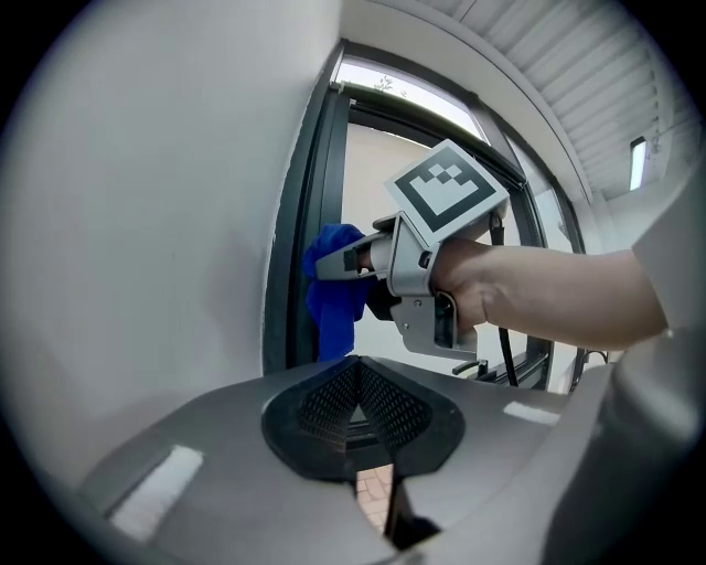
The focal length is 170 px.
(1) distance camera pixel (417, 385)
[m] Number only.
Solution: 0.063
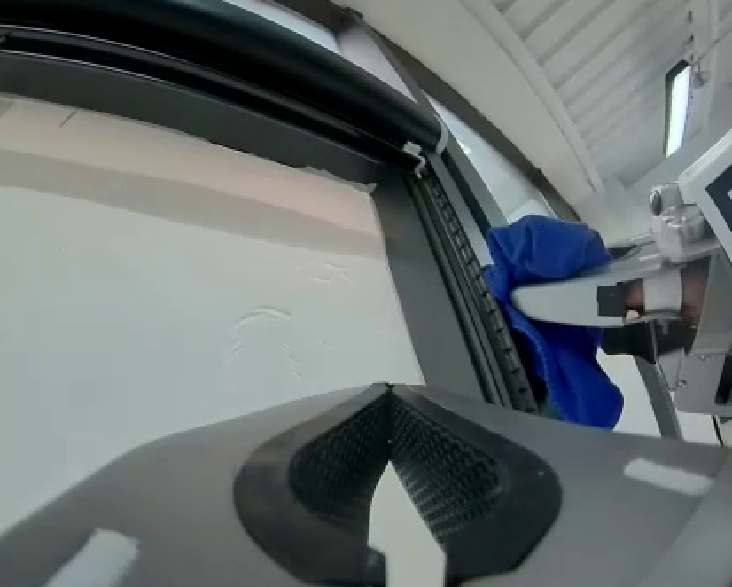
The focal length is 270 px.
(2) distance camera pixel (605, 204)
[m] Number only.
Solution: 2.110
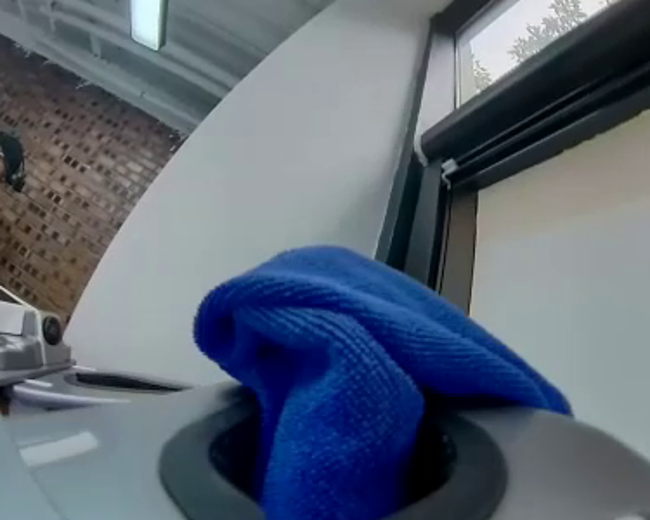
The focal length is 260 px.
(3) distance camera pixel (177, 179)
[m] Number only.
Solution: 0.252
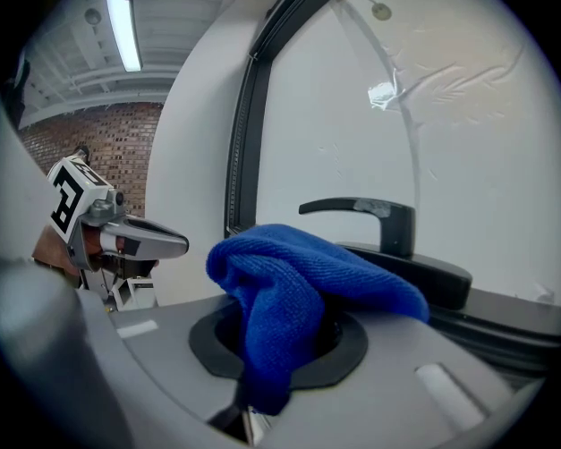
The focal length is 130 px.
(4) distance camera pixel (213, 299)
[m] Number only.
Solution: 0.074
